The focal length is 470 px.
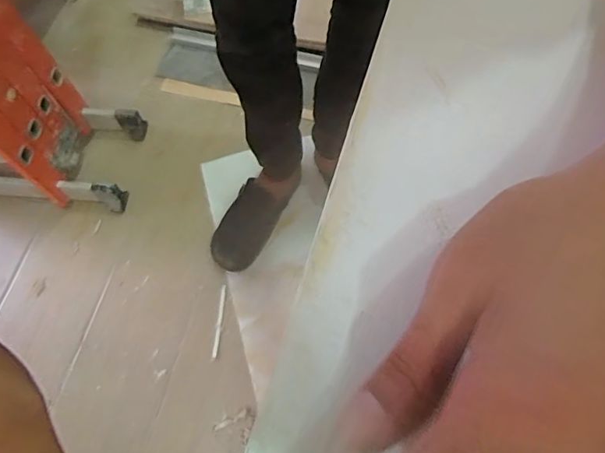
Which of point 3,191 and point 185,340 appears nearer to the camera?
point 185,340

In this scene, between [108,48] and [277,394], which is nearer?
[277,394]

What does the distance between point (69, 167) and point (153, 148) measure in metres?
0.198

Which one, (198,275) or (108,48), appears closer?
(198,275)

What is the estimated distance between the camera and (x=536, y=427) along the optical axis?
12.5 centimetres

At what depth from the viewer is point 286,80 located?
2.637 ft

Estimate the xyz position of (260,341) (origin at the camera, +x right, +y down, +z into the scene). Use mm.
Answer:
(-84, 231, 964)

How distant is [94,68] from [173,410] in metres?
0.933

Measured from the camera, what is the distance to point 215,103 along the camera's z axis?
48.95 inches

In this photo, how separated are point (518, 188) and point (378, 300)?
6.6cm

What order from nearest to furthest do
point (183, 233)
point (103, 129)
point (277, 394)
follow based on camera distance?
point (277, 394), point (183, 233), point (103, 129)

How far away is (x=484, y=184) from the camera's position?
0.670ft

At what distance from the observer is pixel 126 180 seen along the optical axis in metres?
1.158

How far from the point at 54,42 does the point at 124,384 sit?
0.964 meters

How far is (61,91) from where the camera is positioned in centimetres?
106.4

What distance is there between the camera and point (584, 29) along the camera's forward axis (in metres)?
0.237

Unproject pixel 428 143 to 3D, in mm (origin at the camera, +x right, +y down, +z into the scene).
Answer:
(58, -38, 216)

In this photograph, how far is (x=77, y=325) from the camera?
1.003 m

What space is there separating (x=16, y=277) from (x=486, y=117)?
3.586 ft

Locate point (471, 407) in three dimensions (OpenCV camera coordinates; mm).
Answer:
(46, 49, 129)

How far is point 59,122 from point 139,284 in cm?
40.2

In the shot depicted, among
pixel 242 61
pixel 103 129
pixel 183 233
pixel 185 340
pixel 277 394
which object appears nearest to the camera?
pixel 277 394

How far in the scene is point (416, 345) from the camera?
0.493ft
